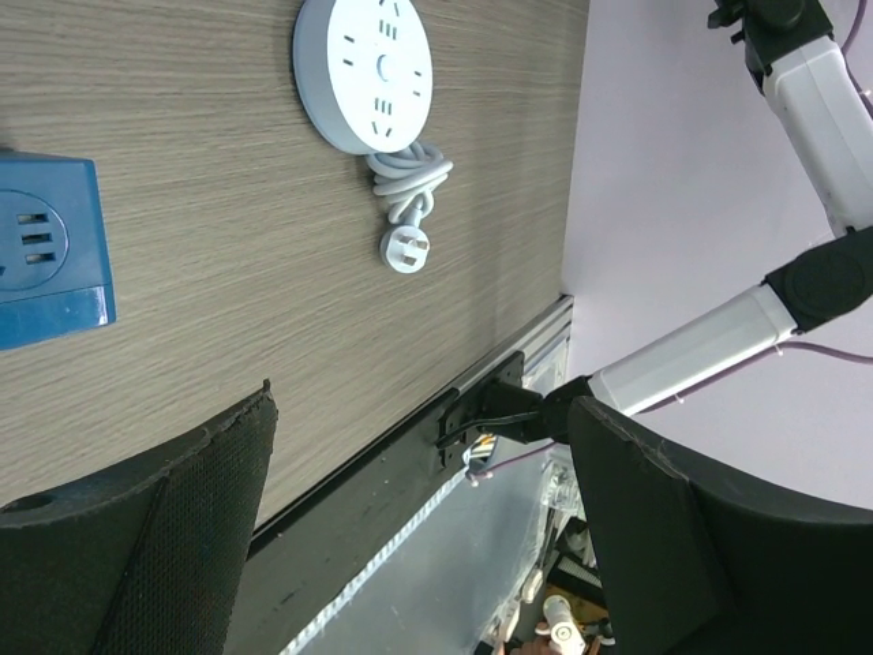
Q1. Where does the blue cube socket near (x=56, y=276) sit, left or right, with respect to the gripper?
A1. left

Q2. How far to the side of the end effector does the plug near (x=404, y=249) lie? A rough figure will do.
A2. left by 2 centimeters

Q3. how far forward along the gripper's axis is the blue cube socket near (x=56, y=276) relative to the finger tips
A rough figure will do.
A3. 5 centimeters

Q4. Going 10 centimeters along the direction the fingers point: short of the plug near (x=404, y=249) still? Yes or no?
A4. yes

